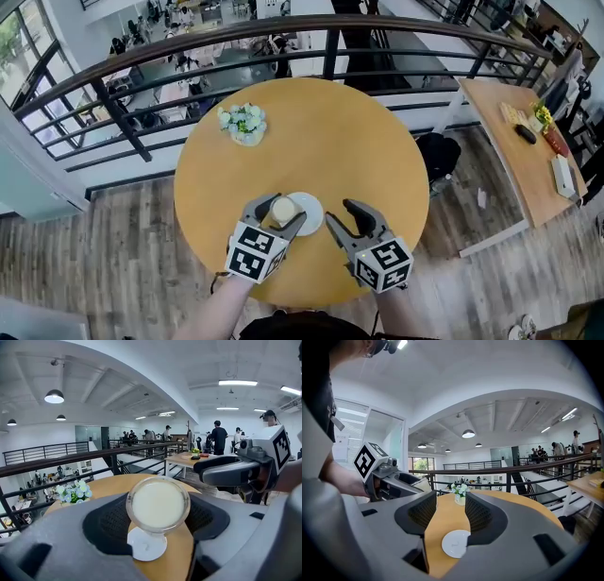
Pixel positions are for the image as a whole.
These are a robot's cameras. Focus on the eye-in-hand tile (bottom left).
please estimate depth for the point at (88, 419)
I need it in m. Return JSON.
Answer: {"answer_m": 4.704}
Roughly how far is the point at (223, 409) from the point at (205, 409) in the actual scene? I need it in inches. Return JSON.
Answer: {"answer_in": 55.4}
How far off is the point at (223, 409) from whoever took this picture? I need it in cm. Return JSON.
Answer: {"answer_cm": 331.4}
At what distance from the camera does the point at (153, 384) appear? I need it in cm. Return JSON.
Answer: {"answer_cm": 124.0}
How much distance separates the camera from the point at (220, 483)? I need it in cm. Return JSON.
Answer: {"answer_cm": 10.4}
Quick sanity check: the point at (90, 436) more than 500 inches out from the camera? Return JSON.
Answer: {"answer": false}
